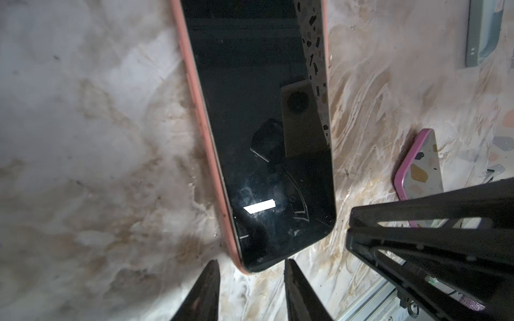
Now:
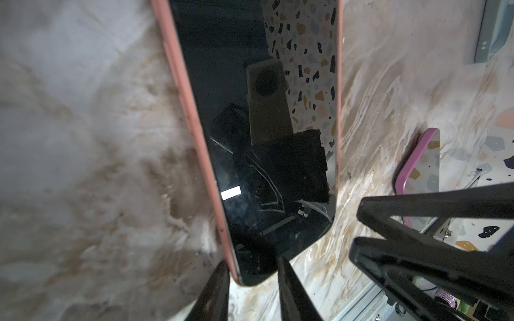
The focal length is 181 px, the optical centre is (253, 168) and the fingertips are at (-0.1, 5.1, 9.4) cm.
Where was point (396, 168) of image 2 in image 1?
[393, 167]
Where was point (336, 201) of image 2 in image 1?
[335, 197]
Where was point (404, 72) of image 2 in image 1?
[391, 79]
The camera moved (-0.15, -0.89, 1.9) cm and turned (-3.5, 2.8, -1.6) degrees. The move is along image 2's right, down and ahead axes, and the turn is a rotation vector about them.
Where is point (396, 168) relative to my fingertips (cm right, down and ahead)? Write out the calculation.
Match in image 1: (393, 167)
Lens distortion: small
Without the rotation = (393, 167) rotated by (3.5, -2.8, 1.6) degrees = (380, 160)
Parallax in x = 380 - 396 = -16 px
Pixels from centre = 380 - 253 = 127 px
Depth = (focal length * move right - pixels from centre * move ahead) / parallax = (181 * (-0.15) - 127 * 1.9) / (-16) = (-27.15 - 241.3) / (-16) = -268.45 / (-16) = 16.8 cm
Right of the camera = (x - centre x) * depth / focal length = (396 - 253) * 16.8 / 181 = 13.3 cm
Down from the camera = (y - centre y) * depth / focal length = (168 - 168) * 16.8 / 181 = 0.0 cm
From the fingertips = (right, down, depth) - fingertips = (13.3, 0.0, 16.8) - (-0.1, 5.1, 9.4) = (13.4, -5.1, 7.4) cm
Is that point where the fingertips would close? no
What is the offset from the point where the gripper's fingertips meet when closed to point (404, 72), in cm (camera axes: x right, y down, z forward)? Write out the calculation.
Match in image 1: (391, 79)
Lens distortion: small
Without the rotation = (391, 79) rotated by (3.5, -2.8, 1.6) degrees = (384, 72)
Parallax in x = 384 - 404 = -20 px
Pixels from centre = 384 - 253 = 131 px
Depth = (focal length * move right - pixels from centre * move ahead) / parallax = (181 * (-0.15) - 131 * 1.9) / (-20) = (-27.15 - 248.9) / (-20) = -276.05 / (-20) = 13.8 cm
Right of the camera ~ 11.5 cm
Down from the camera ~ -6.9 cm
From the fingertips = (right, down, depth) - fingertips = (11.5, -6.9, 13.8) - (-0.1, 5.1, 9.4) = (11.6, -12.0, 4.4) cm
Is that point where the fingertips would close? no
